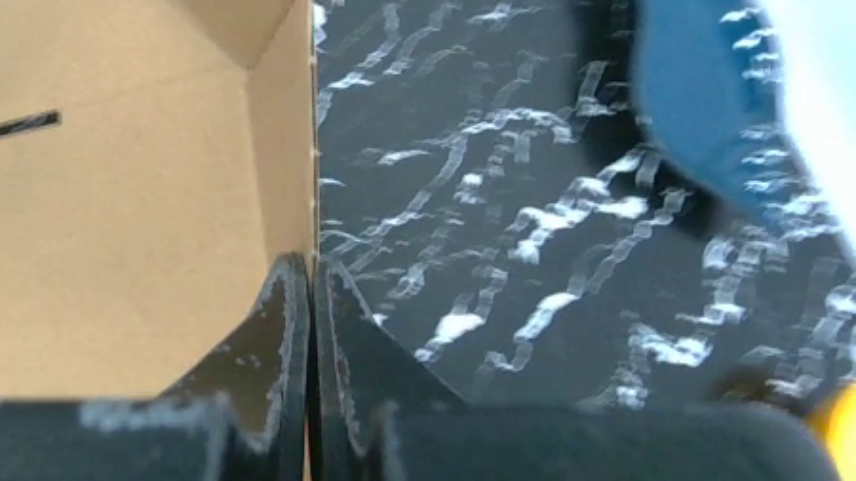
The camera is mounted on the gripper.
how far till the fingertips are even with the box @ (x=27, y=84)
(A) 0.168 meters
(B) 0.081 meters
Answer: B
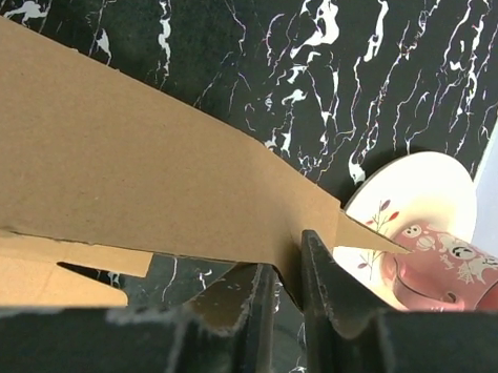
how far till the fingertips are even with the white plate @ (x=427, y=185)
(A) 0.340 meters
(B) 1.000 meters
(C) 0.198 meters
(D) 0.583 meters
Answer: C
